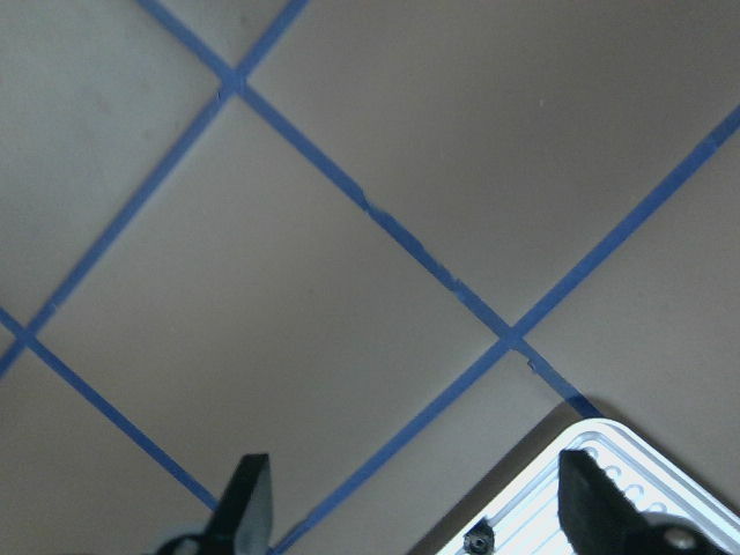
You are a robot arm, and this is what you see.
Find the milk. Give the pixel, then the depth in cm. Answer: not in view
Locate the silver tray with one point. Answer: <649, 464>
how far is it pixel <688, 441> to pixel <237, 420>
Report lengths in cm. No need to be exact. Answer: 30cm
